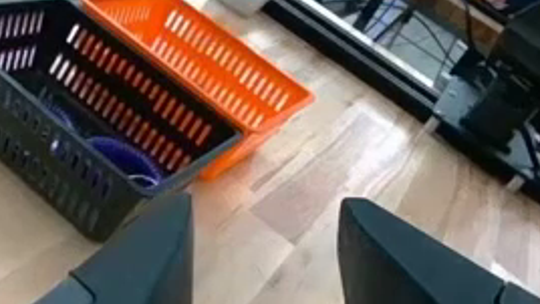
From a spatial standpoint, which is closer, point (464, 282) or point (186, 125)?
point (464, 282)

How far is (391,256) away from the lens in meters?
0.087

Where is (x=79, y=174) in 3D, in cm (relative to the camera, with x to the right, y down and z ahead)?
(-9.2, 1.1, 31.0)

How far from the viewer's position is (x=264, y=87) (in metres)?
0.494

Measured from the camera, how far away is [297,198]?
1.561 feet

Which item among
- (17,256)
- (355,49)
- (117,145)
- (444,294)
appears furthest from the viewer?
(355,49)

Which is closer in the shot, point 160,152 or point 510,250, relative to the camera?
point 160,152

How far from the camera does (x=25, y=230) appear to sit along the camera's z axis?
1.026ft

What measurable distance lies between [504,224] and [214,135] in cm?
35.9

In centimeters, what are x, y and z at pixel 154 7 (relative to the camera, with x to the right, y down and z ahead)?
(-9.2, -11.5, 50.7)

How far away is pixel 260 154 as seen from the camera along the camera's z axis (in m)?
0.500

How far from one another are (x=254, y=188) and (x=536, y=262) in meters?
0.293

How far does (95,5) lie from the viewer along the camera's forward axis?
43.6 centimetres

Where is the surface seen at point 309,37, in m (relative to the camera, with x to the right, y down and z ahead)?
(0.046, -0.140, 0.793)

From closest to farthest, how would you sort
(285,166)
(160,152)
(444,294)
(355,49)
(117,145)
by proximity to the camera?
(444,294) < (117,145) < (160,152) < (285,166) < (355,49)

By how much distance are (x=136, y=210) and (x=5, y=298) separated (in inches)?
2.74

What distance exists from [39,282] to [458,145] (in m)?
0.546

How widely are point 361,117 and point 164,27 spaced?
243 mm

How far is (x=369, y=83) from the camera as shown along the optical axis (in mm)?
775

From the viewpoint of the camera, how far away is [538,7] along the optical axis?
669 millimetres

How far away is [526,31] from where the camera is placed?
682 mm

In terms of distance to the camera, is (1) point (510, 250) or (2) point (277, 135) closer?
(2) point (277, 135)

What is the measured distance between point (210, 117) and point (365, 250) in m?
0.301
